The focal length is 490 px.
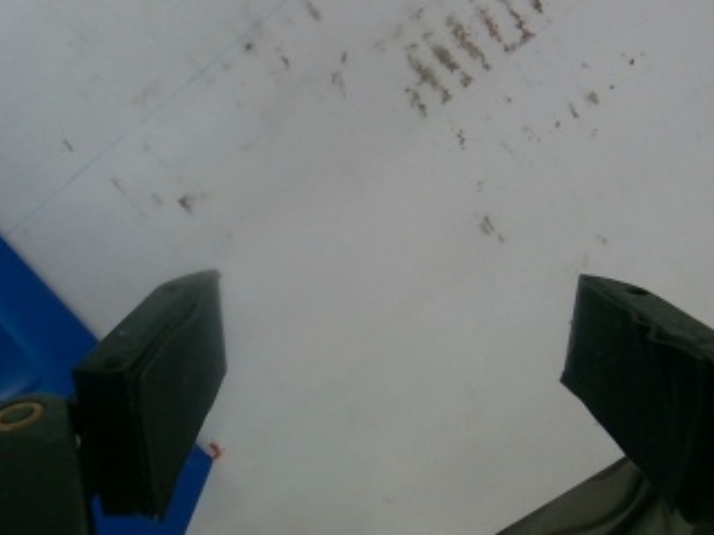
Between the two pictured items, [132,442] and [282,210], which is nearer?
[132,442]

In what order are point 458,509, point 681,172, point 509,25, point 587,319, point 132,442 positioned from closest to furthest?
point 132,442
point 587,319
point 509,25
point 681,172
point 458,509

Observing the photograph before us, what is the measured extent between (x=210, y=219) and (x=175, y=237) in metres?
0.020

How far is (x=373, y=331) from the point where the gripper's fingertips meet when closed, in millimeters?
138

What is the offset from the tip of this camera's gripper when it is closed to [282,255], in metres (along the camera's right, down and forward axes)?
(-0.044, -0.014, 0.122)

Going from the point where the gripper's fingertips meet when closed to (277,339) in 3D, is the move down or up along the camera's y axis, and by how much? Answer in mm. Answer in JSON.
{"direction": "down", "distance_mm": 30}

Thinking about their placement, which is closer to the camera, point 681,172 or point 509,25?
point 509,25

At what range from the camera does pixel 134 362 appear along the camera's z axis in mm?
67

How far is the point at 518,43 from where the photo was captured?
218 mm

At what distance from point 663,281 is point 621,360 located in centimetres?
20.3

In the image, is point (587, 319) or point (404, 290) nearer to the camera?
point (587, 319)

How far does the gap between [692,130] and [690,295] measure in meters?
0.084

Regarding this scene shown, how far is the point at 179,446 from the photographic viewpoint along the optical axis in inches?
3.10

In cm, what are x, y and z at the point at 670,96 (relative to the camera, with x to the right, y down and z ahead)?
(14.7, -8.0, 22.8)

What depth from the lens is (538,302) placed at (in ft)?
0.824

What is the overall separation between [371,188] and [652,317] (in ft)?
0.535

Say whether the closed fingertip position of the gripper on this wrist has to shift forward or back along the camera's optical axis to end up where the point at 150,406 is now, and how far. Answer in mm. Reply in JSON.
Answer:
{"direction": "back", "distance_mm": 45}

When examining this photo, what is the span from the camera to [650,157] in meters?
0.235

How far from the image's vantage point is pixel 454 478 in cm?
27.6

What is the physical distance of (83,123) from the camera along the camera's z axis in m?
0.215

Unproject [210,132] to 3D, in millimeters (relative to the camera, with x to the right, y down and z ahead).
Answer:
(-67, -61, 219)

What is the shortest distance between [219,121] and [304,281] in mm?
85

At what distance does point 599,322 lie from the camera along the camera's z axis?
0.296ft

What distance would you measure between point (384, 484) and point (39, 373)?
185mm

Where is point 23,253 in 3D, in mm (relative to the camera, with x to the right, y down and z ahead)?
(-160, -7, 227)

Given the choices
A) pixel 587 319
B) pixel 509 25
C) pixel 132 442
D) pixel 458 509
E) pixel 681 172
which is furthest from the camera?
pixel 458 509

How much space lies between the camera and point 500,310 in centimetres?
25.1
